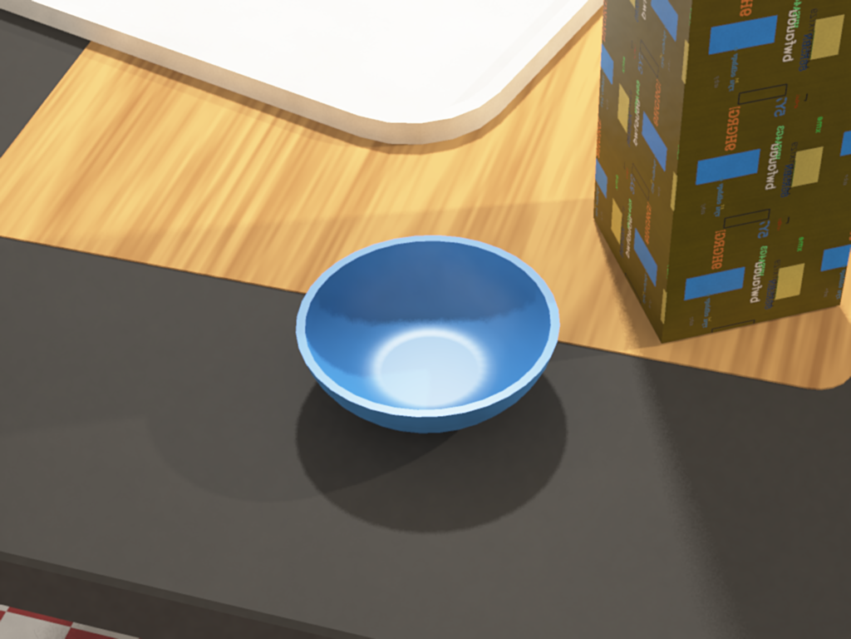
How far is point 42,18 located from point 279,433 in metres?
0.28

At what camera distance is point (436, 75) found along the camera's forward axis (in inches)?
29.06

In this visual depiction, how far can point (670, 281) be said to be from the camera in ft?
1.96

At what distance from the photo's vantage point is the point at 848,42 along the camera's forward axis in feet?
1.80

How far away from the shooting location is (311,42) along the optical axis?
75.9 centimetres

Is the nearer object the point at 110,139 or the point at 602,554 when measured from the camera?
the point at 602,554

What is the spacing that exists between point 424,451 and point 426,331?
5.4 cm

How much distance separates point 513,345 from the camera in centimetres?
61.0

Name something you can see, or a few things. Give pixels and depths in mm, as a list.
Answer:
- bowl [428, 332]: 622 mm

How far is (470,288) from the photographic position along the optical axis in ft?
2.05

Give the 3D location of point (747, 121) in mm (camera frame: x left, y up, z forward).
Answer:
(-104, 64, 559)

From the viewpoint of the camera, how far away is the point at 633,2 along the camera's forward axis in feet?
1.88

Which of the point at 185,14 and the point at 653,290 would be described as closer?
the point at 653,290

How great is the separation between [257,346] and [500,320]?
0.09m

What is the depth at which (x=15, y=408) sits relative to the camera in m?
0.61

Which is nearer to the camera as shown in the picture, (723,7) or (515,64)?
(723,7)

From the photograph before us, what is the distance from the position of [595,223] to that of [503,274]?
68 mm

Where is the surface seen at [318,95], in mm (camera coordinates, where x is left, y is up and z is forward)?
(44, 92, 717)
